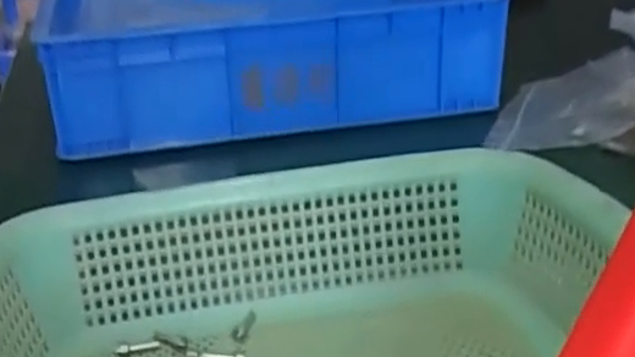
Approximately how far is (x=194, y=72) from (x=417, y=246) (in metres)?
0.265

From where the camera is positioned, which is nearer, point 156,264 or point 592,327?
point 592,327

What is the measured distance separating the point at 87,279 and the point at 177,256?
1.89 inches

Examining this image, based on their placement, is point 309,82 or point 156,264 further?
point 309,82

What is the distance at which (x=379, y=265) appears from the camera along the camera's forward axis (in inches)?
17.69

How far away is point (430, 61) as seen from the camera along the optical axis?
0.696 m

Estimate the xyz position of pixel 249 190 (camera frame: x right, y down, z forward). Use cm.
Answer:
(-3.6, 0.6, 42.1)

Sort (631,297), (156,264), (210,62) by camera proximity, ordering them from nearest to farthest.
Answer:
(631,297), (156,264), (210,62)

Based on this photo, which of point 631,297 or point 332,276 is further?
point 332,276

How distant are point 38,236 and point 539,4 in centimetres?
88.3

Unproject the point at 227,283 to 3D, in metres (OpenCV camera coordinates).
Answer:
(-0.049, 0.056, 0.434)

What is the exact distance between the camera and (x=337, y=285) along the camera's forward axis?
1.471 feet

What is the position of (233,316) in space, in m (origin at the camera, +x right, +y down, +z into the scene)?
(-0.045, 0.074, 0.432)

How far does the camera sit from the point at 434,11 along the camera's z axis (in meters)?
0.655

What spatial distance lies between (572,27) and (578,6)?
3.2 centimetres

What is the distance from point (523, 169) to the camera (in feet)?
1.379

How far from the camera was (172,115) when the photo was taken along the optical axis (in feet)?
2.115

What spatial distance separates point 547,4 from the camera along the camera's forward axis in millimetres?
1112

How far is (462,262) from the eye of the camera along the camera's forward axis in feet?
1.480

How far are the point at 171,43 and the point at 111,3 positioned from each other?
0.140 metres

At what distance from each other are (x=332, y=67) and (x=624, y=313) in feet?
1.559

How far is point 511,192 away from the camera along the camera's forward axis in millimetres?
427

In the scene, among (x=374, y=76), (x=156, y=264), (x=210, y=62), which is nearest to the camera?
(x=156, y=264)
